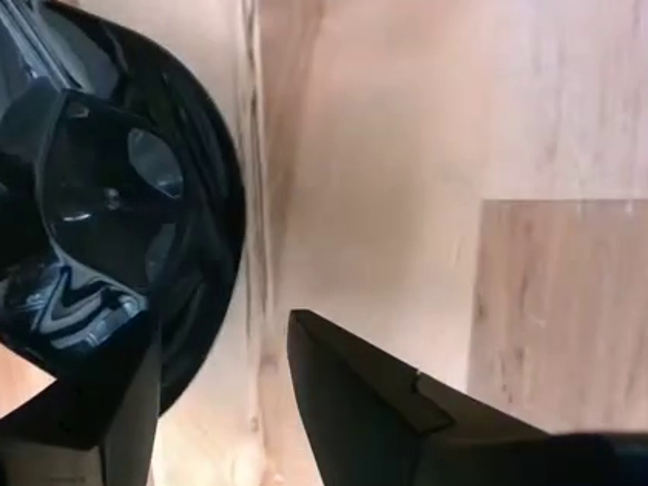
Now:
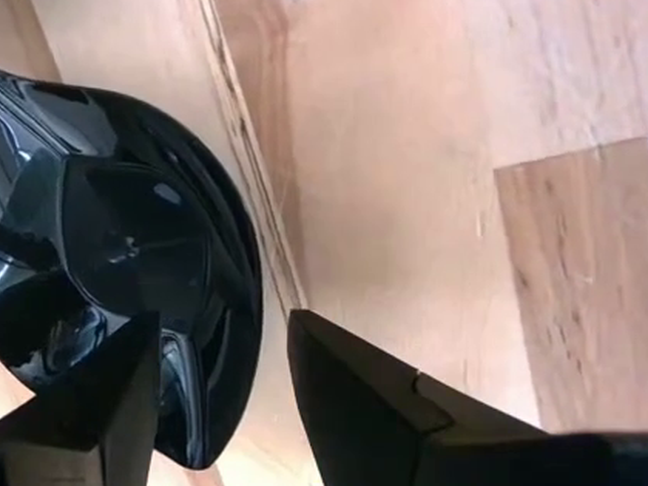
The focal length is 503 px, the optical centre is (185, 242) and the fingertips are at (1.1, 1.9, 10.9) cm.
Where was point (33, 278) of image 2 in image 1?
[8, 204]
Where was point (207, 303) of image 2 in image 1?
[180, 273]
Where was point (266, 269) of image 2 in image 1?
[245, 250]
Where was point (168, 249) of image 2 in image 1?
[151, 209]
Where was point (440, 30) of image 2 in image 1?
[468, 52]
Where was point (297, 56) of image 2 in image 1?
[325, 44]
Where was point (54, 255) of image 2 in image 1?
[32, 188]
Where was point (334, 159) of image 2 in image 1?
[336, 156]
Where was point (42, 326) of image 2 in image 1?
[6, 257]
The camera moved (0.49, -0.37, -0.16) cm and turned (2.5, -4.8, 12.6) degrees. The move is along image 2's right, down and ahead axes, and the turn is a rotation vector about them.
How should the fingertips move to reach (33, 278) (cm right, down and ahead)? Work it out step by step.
Same point in image 1: (8, 204)
Lens distortion: small
Without the rotation = (8, 204) rotated by (-2.5, 4.8, -12.6) degrees = (52, 260)
Shift in x = 52 - 33 = 19 px
Pixels from centre = 52 - 185 = -133 px
Depth = (focal length * move right - pixels from centre * move ahead) / shift = (503 * 0.49 - (-133) * (-0.16)) / 19 = (246.47 - 21.28) / 19 = 225.19 / 19 = 11.9 cm
Right of the camera = (x - centre x) * depth / focal length = (33 - 185) * 11.9 / 503 = -3.6 cm
Down from the camera = (y - centre y) * depth / focal length = (278 - 242) * 11.9 / 503 = 0.9 cm
From the fingertips = (right, down, depth) - fingertips = (-3.6, 0.9, 11.9) - (1.1, 1.9, 10.9) = (-4.7, -1.0, 1.0) cm
If I closed now, would that point be between the fingertips? maybe
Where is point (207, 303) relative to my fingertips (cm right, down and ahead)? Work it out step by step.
Same point in image 1: (180, 273)
Lens distortion: small
Without the rotation = (180, 273) rotated by (-2.5, 4.8, -12.6) degrees = (231, 291)
Shift in x = 231 - 207 = 24 px
Pixels from centre = 231 - 185 = 46 px
Depth = (focal length * move right - pixels from centre * move ahead) / shift = (503 * 0.49 - 46 * (-0.16)) / 24 = (246.47 - (-7.36)) / 24 = 253.83 / 24 = 10.6 cm
Right of the camera = (x - centre x) * depth / focal length = (207 - 185) * 10.6 / 503 = 0.5 cm
Down from the camera = (y - centre y) * depth / focal length = (303 - 242) * 10.6 / 503 = 1.3 cm
From the fingertips = (right, down, depth) - fingertips = (0.5, 1.3, 10.6) - (1.1, 1.9, 10.9) = (-0.6, -0.6, -0.3) cm
If I closed now, would that point be between the fingertips? yes
